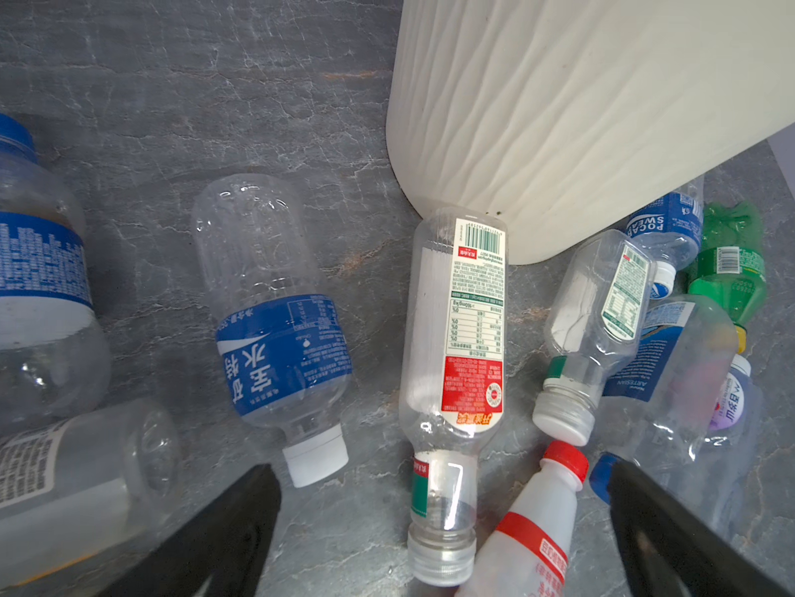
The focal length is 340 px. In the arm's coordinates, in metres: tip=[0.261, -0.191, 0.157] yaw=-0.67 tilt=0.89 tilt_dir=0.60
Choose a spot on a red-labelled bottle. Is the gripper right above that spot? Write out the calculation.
Red-labelled bottle: at (462, 336)
Spot straight below the gripper: (357, 456)
Offset right in the image ~ 0.047 m
Offset up in the image ~ 0.063 m
Image right, in the arm's axes = (cos(yaw), sin(yaw)) = (cos(-0.67), sin(-0.67)) = (0.784, -0.621)
Image up, in the arm's axes = (-sin(yaw), cos(yaw)) = (0.621, 0.784)
Move = offset right * image right + offset up * image up = 0.047 * (0.784, -0.621) + 0.063 * (0.621, 0.784) = (0.076, 0.020) m
New position = tip + move = (0.261, -0.191) + (0.076, 0.020) = (0.337, -0.171) m
Distance to move = sqrt(0.076**2 + 0.020**2) = 0.079 m
Lined up (within 0.02 m)? 0.079 >= 0.02, so no
